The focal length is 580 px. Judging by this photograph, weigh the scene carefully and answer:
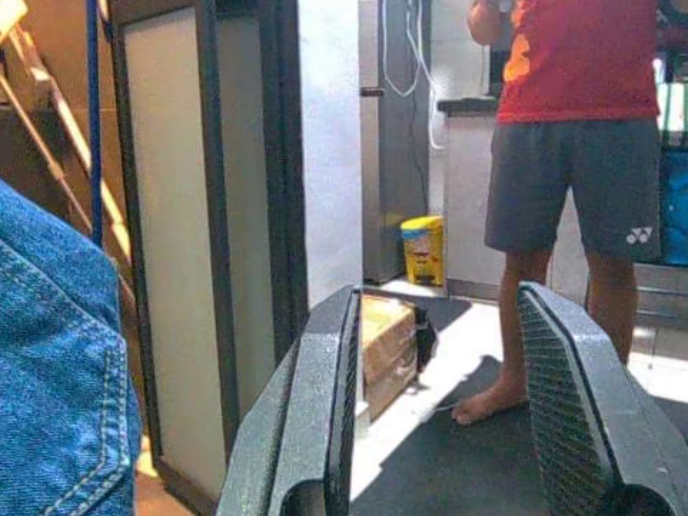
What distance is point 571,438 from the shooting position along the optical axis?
81 mm

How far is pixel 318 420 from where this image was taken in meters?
0.077

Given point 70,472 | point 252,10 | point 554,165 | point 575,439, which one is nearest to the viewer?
point 575,439

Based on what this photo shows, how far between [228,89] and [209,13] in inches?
5.92

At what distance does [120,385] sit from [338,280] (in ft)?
3.080

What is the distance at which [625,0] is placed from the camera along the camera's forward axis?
1033mm

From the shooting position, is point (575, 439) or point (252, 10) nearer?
point (575, 439)

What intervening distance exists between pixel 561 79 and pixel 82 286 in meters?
1.089

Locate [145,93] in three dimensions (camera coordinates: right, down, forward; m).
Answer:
(-0.343, -0.286, 1.012)

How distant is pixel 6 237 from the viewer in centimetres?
21.4

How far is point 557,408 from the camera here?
0.089 metres

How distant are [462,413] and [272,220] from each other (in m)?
0.671

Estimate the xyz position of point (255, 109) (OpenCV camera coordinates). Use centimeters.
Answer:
(-15.1, -25.6, 99.4)

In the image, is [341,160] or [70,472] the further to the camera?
[341,160]

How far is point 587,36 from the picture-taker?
106.6cm

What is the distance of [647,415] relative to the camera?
0.076 m

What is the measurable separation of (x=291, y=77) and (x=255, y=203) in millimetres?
225

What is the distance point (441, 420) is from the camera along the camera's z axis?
4.493 feet

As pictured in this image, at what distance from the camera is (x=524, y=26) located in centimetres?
113.3

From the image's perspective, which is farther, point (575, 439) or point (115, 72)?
point (115, 72)

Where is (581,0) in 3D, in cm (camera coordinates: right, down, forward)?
(45.1, -48.9, 105.2)

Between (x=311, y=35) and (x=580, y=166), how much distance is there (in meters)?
0.593

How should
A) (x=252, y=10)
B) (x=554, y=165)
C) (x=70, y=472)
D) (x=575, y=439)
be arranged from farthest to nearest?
(x=554, y=165) > (x=252, y=10) > (x=70, y=472) > (x=575, y=439)
